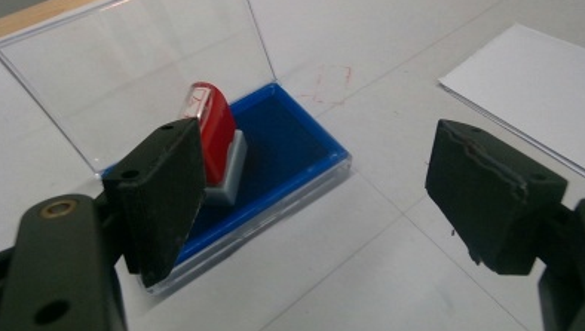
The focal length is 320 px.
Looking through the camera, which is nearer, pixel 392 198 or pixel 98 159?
pixel 392 198

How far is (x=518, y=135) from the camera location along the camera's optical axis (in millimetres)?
210

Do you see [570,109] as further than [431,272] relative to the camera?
Yes

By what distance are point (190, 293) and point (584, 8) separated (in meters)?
0.389

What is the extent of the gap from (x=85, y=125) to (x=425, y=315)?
23.4 cm

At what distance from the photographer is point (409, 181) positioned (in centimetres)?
20.0

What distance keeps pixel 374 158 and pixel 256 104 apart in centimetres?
9.0

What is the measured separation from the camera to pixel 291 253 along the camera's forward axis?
0.180m

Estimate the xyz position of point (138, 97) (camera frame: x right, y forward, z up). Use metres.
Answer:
(-0.108, 0.228, 0.048)

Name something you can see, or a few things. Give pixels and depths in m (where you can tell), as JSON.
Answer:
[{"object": "stamp", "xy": [211, 137], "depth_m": 0.159}, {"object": "clear lid", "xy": [129, 73]}]

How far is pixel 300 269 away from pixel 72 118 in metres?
0.173

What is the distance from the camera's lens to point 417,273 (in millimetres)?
168

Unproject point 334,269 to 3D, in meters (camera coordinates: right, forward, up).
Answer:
(0.023, 0.173, -0.056)

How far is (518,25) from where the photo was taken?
272mm

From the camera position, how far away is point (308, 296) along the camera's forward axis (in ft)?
0.545

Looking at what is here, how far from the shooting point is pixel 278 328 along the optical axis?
0.520 feet

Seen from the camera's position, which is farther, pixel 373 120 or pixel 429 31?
pixel 429 31

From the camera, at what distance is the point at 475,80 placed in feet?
0.782
